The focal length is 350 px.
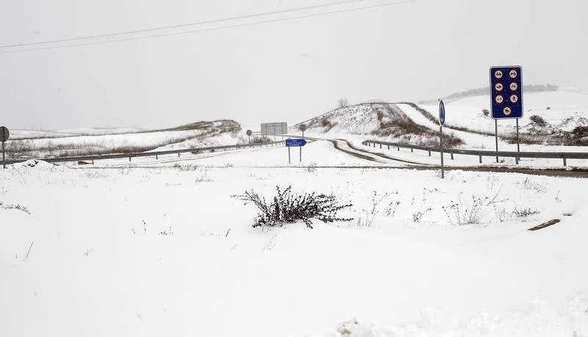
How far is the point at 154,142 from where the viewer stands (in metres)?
56.2

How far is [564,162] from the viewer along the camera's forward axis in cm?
1612

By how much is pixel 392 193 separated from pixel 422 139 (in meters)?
33.0

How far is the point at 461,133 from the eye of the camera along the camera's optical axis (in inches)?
1735

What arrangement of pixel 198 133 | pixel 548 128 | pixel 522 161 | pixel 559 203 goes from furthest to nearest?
pixel 198 133 > pixel 548 128 > pixel 522 161 > pixel 559 203

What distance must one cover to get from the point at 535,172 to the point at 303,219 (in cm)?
1307

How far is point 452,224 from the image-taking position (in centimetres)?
716

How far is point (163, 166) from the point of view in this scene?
2225 centimetres

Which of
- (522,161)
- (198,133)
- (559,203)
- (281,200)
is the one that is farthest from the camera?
(198,133)

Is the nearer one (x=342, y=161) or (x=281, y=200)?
(x=281, y=200)

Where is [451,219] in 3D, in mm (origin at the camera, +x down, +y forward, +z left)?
(1232, 8500, -3829)

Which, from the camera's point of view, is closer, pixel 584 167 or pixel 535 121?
pixel 584 167

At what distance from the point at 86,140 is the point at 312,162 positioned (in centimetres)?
4936

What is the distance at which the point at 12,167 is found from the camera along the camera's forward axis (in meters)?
17.9

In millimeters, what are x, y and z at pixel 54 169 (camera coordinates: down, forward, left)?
(71, 16953, 11588)

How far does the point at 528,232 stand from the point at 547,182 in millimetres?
6994

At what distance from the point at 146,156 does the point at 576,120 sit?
5393cm

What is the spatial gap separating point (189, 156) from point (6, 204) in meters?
28.3

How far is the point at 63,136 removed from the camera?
229 ft

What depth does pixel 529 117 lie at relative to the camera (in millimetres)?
52062

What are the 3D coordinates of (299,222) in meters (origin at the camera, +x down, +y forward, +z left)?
(0.91, 5.96, -0.09)

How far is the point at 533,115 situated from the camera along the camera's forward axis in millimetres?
51188

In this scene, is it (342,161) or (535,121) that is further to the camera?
(535,121)
